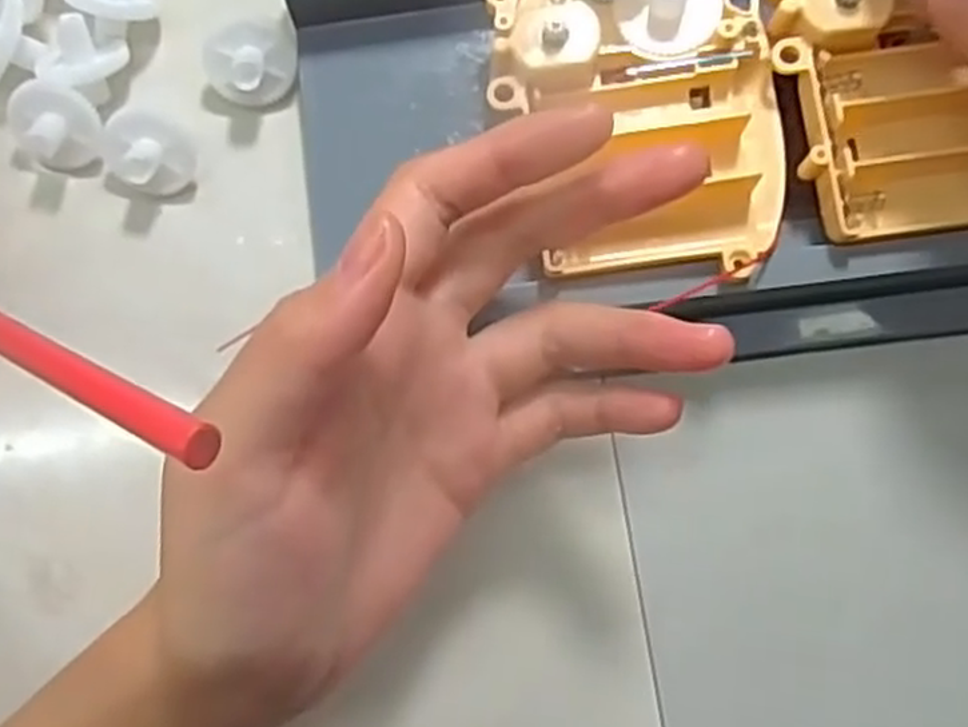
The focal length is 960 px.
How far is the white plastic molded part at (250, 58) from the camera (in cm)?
29.0
